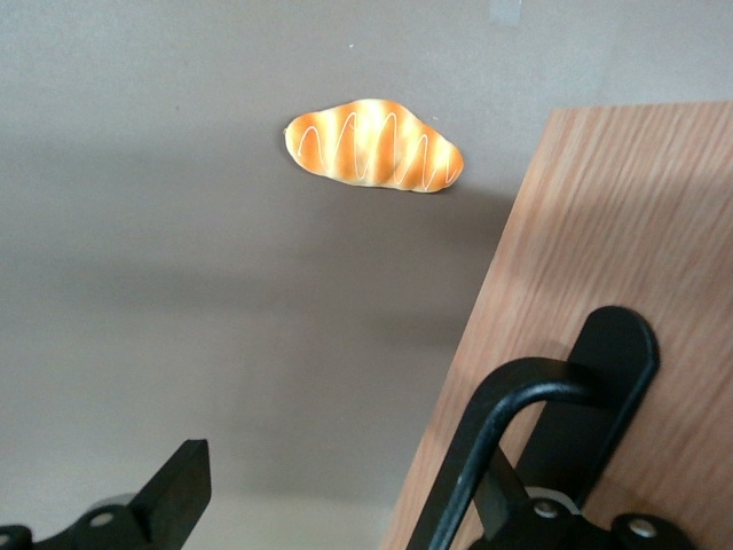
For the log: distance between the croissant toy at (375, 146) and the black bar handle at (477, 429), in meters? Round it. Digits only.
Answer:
0.23
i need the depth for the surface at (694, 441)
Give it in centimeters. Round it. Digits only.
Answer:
11
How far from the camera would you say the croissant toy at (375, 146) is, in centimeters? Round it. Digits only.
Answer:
31
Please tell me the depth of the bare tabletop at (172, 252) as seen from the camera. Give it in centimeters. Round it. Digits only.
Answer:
36
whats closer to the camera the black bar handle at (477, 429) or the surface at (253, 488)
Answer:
black bar handle at (477, 429)
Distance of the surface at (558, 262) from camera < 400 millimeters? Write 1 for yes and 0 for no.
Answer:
1
